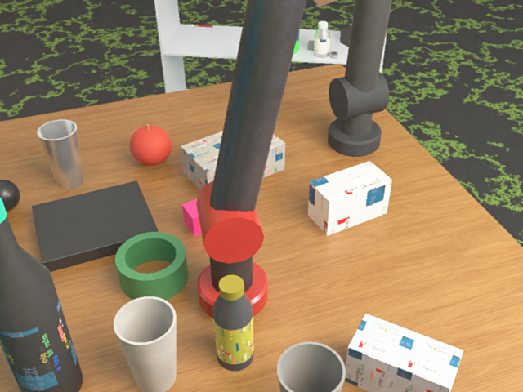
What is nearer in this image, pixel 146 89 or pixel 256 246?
pixel 256 246

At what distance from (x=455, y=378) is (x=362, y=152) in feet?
1.66

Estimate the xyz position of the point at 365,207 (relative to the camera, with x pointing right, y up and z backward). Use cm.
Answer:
(17.3, -1.8, -102.2)

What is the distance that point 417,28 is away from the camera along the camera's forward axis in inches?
141.34

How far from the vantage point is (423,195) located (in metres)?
1.10

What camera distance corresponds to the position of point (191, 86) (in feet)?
10.04

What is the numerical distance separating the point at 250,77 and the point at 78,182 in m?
0.56

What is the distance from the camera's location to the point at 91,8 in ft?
12.71

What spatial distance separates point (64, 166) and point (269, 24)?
0.59 m

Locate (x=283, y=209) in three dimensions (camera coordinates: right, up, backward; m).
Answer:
(0.039, -0.023, -1.071)

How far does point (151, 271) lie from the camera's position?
956 millimetres

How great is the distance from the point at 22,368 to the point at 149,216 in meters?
0.36

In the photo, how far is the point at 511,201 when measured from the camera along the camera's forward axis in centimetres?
233.1

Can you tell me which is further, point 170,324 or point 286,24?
point 170,324

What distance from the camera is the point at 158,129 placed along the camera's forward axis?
45.21 inches

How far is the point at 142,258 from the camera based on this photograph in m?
0.96

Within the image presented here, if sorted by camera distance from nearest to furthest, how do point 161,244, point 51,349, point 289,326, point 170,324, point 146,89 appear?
1. point 51,349
2. point 170,324
3. point 289,326
4. point 161,244
5. point 146,89
